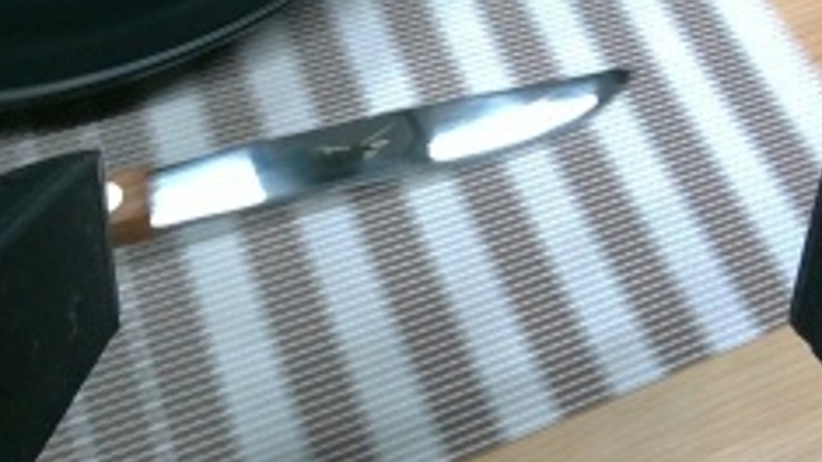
From end to end, how long is the blade? Answer in a sentence. -> The estimate for the length of the blade is 99 mm.
Can you estimate how wide the blade actually is? Answer in a sentence. -> The breadth of the blade is about 13 mm.
